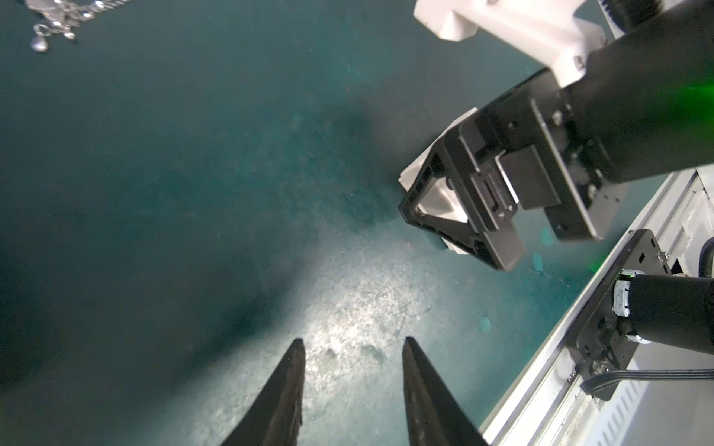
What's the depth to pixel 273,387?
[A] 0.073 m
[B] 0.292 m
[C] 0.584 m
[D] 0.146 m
A
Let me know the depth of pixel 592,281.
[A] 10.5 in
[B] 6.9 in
A
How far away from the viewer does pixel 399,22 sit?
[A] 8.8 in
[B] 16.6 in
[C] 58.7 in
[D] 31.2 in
A
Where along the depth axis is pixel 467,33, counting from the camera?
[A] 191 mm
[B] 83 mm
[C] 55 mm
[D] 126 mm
D
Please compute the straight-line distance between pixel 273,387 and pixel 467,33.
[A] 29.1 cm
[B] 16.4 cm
B
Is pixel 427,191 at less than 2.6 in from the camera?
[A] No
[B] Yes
A
